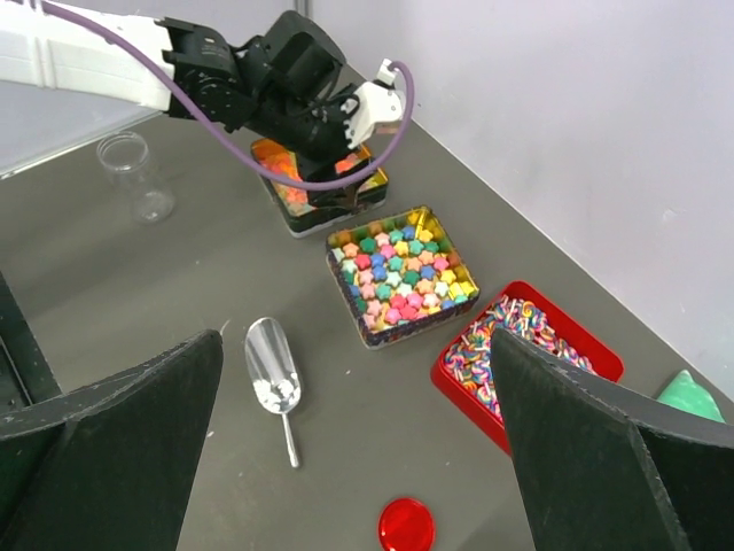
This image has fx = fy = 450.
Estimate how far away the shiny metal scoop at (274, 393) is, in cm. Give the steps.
Actual size ~ 5.4 cm
Edge pixels: (258, 399), (300, 386)
Apparent size = sqrt((300 - 258)**2 + (399 - 386)**2) = 44 px
Distance = focal length * actual size / apparent size = 450 * 5.4 / 44 = 55.2 cm
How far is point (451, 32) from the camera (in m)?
0.682
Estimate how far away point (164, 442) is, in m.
0.106
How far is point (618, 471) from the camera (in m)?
0.076
